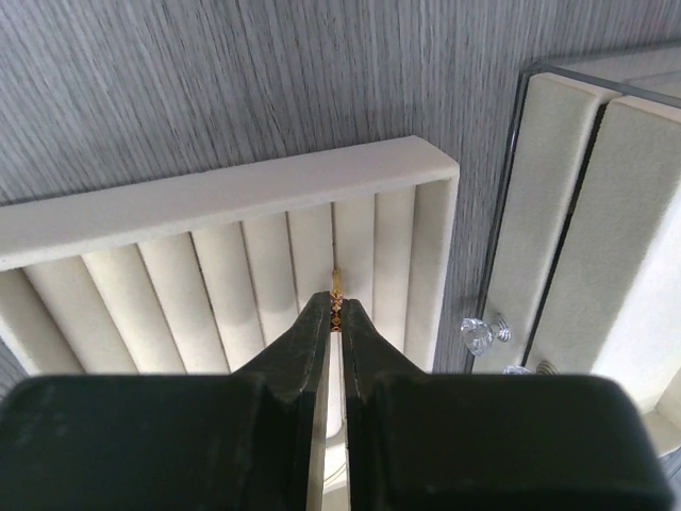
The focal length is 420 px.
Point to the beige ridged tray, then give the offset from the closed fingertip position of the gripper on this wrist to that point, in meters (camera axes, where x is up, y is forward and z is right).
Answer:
(213, 203), offset (0.032, -0.039, -0.031)

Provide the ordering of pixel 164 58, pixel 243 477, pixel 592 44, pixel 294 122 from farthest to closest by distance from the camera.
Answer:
pixel 592 44
pixel 294 122
pixel 164 58
pixel 243 477

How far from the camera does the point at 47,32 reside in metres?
0.098

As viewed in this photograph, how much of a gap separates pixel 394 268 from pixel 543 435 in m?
0.126

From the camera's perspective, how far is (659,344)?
8.79 inches

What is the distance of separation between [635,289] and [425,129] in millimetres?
85

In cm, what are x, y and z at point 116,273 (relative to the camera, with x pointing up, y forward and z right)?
(-0.5, 12.4, -6.8)

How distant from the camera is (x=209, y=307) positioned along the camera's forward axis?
0.482 ft

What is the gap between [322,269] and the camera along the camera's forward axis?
147 mm

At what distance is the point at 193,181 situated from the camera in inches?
4.72

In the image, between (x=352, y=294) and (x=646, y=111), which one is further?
(x=352, y=294)

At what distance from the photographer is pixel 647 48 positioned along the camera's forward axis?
0.534 ft

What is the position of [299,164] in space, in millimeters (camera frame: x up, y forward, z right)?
(28, 131, -13)

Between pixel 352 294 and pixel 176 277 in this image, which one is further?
pixel 352 294

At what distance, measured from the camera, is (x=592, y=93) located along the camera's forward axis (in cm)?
12.5

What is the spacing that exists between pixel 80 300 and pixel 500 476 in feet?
0.437

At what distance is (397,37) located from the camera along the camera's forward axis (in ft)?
0.420

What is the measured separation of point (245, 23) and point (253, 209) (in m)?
0.050
